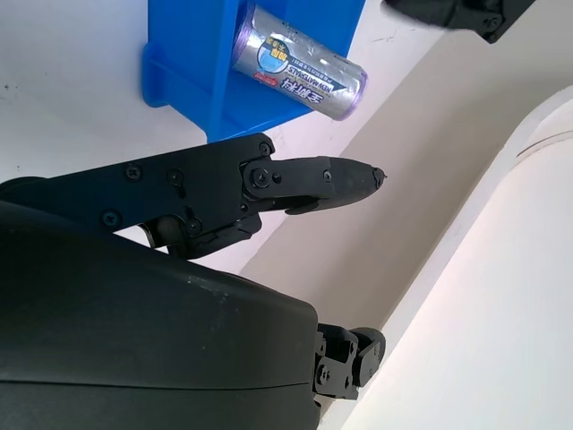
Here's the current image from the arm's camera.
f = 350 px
Operator: I want to know how far the spot at (192, 54) is from the camera.
Robot: 207 mm.
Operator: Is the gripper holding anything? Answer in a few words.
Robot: No, it's holding nothing.
Operator: How much farther into the scene does pixel (179, 90) lie than pixel (215, 77)?
Robot: 34 mm.
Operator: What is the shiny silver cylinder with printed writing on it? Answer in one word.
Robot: Can
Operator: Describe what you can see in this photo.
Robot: Black robot gripper parts fill the left and lower parts of the view, with another dark piece at the top right. Near the top, a silver can with printed writing rests in a blue plastic object on a white surface. To the right are a plain greyish area and a large white surface with a rounded edge.
